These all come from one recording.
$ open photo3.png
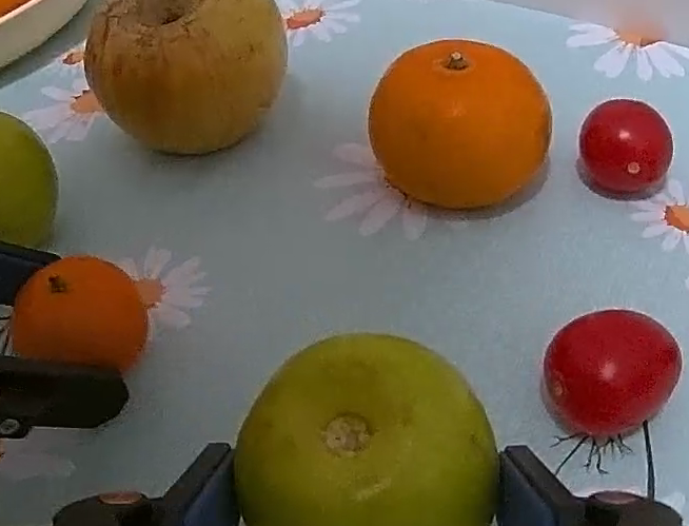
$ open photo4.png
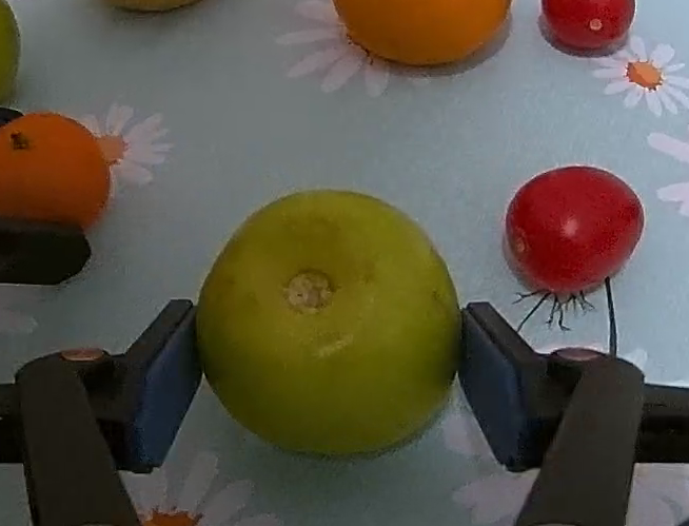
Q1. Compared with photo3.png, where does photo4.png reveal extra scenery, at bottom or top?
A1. bottom

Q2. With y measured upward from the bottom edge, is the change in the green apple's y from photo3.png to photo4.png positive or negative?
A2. positive

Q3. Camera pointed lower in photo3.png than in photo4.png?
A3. no

